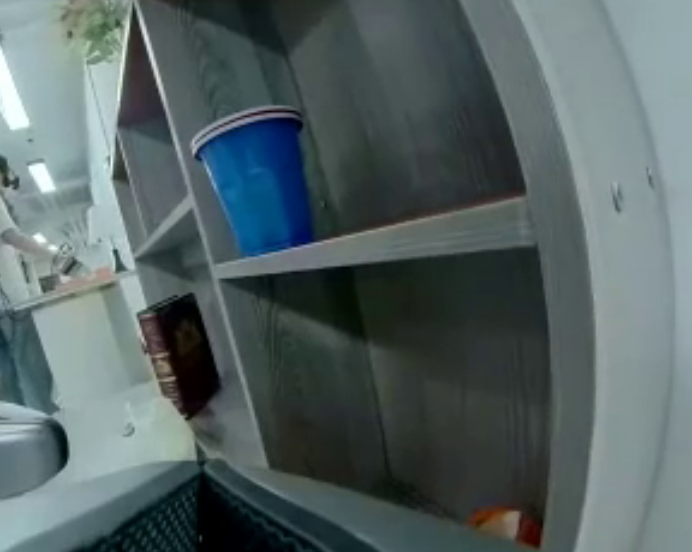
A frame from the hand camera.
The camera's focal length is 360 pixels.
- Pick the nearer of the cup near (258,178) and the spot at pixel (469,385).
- the cup near (258,178)
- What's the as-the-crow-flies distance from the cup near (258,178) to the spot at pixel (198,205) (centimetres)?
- about 9.8 centimeters
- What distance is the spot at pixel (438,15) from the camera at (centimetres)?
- about 21.8 centimeters
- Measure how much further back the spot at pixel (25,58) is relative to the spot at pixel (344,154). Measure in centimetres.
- about 134.8 centimeters
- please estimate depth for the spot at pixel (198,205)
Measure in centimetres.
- about 27.8 centimeters
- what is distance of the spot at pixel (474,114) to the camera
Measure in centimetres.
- about 22.7 centimeters
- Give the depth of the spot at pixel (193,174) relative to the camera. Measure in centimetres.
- about 27.6 centimeters
